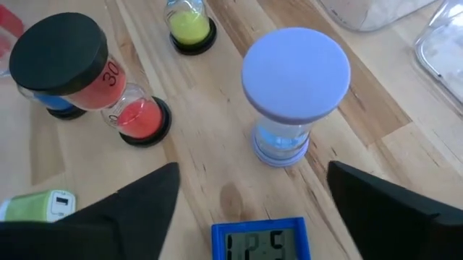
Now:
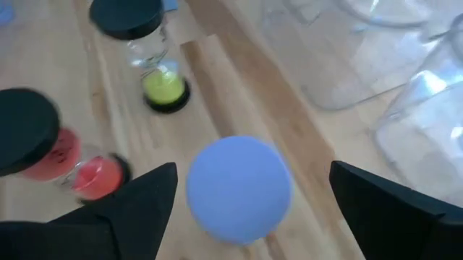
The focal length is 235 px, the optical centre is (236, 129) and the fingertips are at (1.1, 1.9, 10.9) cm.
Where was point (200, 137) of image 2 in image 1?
[233, 74]
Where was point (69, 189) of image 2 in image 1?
[115, 124]
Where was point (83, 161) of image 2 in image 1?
[126, 97]
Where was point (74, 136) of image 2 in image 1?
[118, 68]
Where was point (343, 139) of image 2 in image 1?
[381, 59]
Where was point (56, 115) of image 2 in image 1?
[104, 38]
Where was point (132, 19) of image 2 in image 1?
out of view
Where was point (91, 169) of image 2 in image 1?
[134, 105]
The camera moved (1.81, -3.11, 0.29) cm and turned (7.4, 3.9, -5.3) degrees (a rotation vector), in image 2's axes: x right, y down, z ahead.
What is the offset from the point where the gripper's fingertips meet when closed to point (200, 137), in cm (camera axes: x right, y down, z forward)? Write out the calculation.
Match in image 1: (233, 74)
Lens distortion: small
Without the rotation = (233, 74) rotated by (-7.4, -3.9, 5.3) degrees = (221, 104)
Parallax in y = 104 - 137 = -33 px
Pixels from centre = 104 - 129 = -25 px
Depth = (focal length * move down - pixels from centre * move ahead) / parallax = (235 * (-3.11) - (-25) * 0.29) / (-33) = (-730.85 - (-7.25)) / (-33) = -723.6 / (-33) = 21.9 cm
Right of the camera = (x - centre x) * depth / focal length = (200 - 236) * 21.9 / 235 = -3.4 cm
Down from the camera = (y - centre y) * depth / focal length = (137 - 129) * 21.9 / 235 = 0.7 cm
From the fingertips = (right, down, depth) - fingertips = (-3.4, 0.7, 21.9) - (1.1, 1.9, 10.9) = (-4.5, -1.2, 11.0) cm
Is that point where the fingertips would close? no
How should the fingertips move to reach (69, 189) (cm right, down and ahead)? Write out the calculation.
Match in image 1: (115, 124)
Lens distortion: small
Without the rotation = (115, 124) rotated by (-7.4, -3.9, 5.3) degrees = (93, 142)
Parallax in y = 142 - 189 = -47 px
Pixels from centre = 142 - 129 = 13 px
Depth = (focal length * move down - pixels from centre * move ahead) / parallax = (235 * (-3.11) - 13 * 0.29) / (-47) = (-730.85 - 3.77) / (-47) = -734.62 / (-47) = 15.6 cm
Right of the camera = (x - centre x) * depth / focal length = (69 - 236) * 15.6 / 235 = -11.1 cm
Down from the camera = (y - centre y) * depth / focal length = (189 - 129) * 15.6 / 235 = 4.0 cm
From the fingertips = (right, down, depth) - fingertips = (-11.1, 4.0, 15.6) - (1.1, 1.9, 10.9) = (-12.2, 2.1, 4.7) cm
Is that point where the fingertips would close? no
